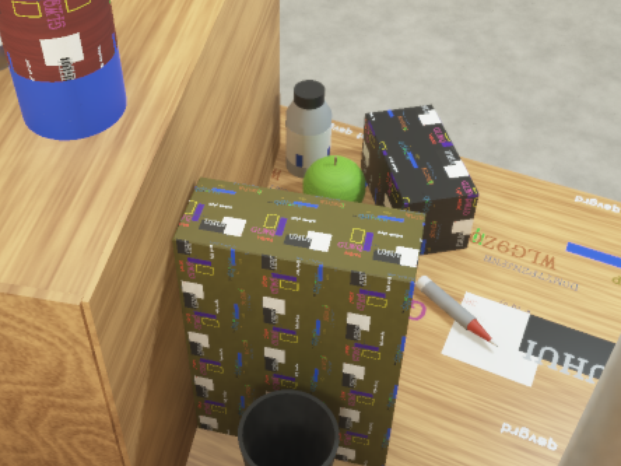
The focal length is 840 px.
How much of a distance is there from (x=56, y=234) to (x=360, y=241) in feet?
0.601

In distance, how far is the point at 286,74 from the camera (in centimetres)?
198.7

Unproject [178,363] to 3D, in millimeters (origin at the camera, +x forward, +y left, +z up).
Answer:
(570, 89, -88)

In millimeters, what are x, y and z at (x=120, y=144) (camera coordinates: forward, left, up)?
(453, 104, 48)

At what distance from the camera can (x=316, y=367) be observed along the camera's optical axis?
22.33 inches

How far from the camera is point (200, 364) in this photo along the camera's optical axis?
596 millimetres

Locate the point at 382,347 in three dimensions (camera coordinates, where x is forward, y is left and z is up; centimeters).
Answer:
(53.6, -4.4, -7.1)

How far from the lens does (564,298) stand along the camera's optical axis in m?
0.761

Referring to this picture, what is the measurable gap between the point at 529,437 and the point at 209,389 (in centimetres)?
24.8

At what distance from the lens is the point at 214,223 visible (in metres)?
0.513

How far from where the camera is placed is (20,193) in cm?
42.5

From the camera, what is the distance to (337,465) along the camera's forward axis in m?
0.646

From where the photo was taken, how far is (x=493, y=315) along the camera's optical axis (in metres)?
0.746

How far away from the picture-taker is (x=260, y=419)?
584 millimetres
